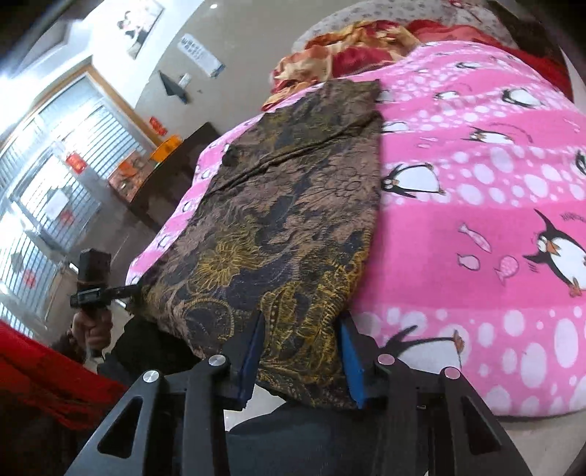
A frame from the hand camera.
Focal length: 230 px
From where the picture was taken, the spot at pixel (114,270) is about 180.4 cm away.
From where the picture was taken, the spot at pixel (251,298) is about 16.9 cm away.
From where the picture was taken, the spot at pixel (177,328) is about 23.0 cm away.
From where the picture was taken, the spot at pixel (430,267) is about 10.9 cm away.
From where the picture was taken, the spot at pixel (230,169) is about 50.8 cm away.
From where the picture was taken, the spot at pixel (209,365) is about 6.6 cm away.
